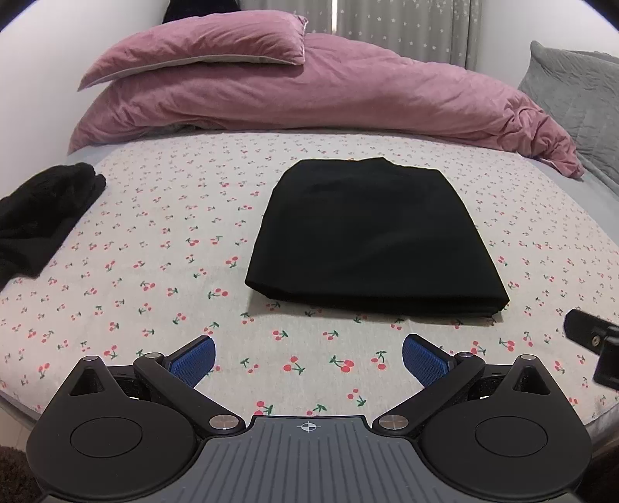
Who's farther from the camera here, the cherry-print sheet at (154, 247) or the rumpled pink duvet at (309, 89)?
The rumpled pink duvet.
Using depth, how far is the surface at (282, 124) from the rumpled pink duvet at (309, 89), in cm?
~10.5 cm.
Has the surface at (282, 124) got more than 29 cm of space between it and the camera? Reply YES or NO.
YES.
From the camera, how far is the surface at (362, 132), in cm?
~63.2 cm.
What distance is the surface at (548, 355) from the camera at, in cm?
~19.5 cm.
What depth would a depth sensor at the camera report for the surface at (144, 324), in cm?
~21.9 cm.
